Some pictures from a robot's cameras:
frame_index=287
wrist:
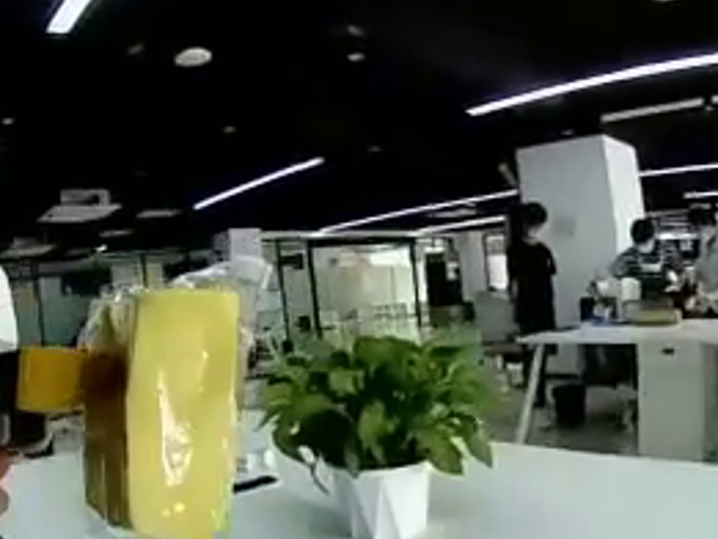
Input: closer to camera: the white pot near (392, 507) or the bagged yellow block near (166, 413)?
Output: The bagged yellow block.
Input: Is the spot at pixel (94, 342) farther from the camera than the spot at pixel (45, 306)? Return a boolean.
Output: False
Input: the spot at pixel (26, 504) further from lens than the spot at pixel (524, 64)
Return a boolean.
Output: False
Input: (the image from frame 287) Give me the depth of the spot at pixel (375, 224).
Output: 6.06 m.
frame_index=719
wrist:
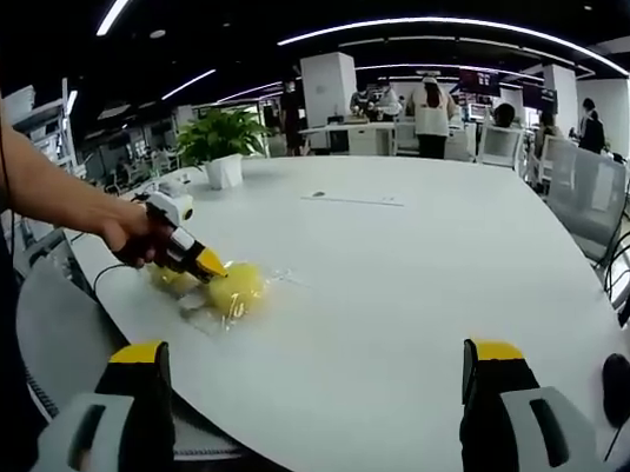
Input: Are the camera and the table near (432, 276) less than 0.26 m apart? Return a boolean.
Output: False
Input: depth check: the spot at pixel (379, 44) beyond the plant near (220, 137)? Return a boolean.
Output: True
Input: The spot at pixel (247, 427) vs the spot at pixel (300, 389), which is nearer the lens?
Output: The spot at pixel (247, 427).
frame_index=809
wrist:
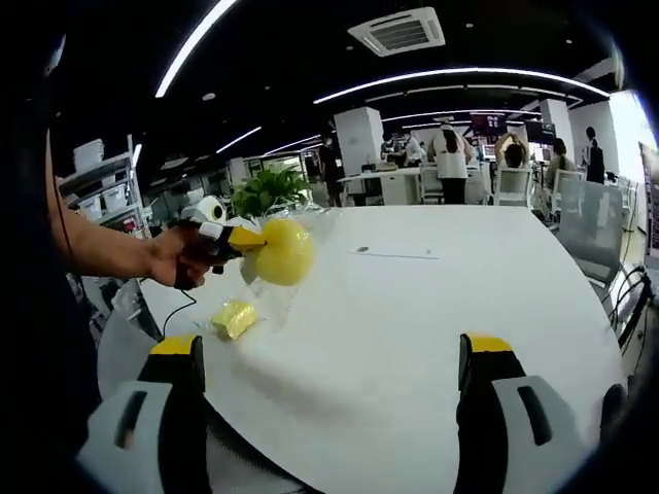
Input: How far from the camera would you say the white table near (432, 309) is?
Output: 0.38 m.
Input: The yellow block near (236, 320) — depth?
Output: 0.40 m.
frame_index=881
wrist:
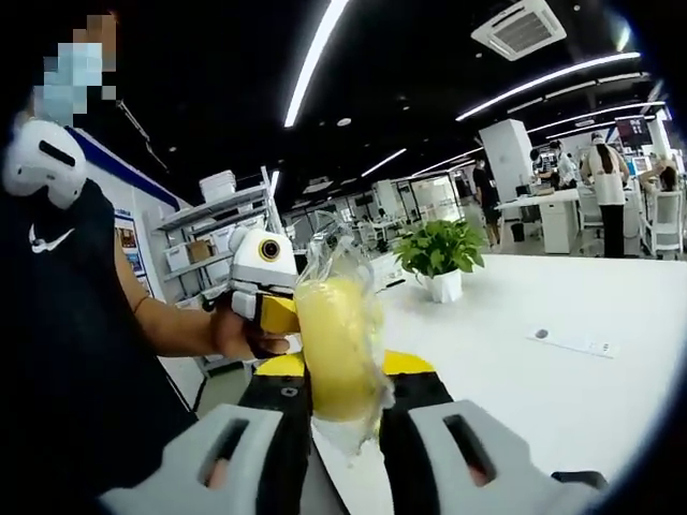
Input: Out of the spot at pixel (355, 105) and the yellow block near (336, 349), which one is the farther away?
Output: The spot at pixel (355, 105).
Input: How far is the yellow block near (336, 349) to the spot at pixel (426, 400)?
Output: 0.05 m.
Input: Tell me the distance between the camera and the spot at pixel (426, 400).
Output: 0.07 m.
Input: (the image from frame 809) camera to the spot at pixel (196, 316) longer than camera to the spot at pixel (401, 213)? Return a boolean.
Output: False
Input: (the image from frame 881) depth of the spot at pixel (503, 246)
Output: 3.29 m.
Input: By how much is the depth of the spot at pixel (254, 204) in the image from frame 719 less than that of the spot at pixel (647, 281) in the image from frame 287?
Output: 3.38 m.
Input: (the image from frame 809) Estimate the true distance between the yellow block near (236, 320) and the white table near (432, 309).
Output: 0.40 m.
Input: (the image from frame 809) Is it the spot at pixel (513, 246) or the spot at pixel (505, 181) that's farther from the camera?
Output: The spot at pixel (505, 181).
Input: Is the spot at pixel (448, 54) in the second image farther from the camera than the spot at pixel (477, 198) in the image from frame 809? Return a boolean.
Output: True
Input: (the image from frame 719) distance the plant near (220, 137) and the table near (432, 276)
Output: 0.83 m.
